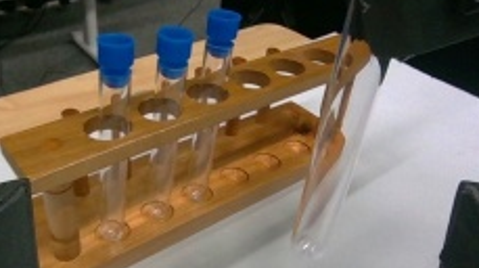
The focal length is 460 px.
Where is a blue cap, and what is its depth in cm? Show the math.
Location: (113, 42)
Edge pixels: (116, 34), (116, 86)
Size in pixels = 86 - 34 = 52 px
Physical size: about 2.2 cm
Depth = focal length * physical size / size in pixels = 460 * 2.2 / 52 = 19.5 cm
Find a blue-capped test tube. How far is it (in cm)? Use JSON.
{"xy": [222, 21], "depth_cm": 21.8}
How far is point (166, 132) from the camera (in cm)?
21.7
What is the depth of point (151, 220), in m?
0.267
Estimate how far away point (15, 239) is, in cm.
8.2
